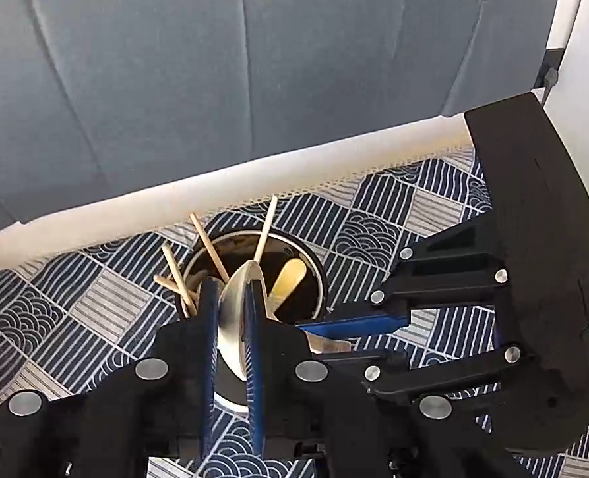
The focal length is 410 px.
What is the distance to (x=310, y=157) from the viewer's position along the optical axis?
0.58m

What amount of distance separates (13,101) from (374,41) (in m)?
0.43

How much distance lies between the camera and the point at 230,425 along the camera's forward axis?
0.36 metres

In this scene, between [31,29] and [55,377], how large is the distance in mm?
364

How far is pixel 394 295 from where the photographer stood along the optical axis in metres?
0.20

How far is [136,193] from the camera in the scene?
520mm

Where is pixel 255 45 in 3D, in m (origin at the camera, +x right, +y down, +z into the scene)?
(-0.038, -0.211, 0.409)

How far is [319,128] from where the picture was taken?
0.55m

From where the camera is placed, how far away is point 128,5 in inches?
12.35

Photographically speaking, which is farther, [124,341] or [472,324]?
[472,324]

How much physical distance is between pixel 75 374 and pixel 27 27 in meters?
0.36

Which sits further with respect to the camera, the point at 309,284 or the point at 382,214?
the point at 382,214

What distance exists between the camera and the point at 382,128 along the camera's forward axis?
0.61m

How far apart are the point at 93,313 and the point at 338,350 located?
0.33m

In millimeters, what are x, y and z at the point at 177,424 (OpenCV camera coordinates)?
(-21, 37, 71)

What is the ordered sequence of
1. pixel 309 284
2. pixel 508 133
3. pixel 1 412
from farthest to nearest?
pixel 309 284 > pixel 508 133 > pixel 1 412

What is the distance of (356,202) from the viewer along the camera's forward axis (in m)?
0.54

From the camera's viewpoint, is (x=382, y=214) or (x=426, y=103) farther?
(x=426, y=103)

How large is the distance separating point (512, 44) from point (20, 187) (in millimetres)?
790

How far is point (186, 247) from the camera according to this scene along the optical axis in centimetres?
48.1

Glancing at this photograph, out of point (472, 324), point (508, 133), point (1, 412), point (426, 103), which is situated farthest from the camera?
point (426, 103)

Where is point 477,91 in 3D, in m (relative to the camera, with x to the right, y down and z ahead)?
(0.328, -0.242, 0.625)

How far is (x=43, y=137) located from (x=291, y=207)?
1.048 feet
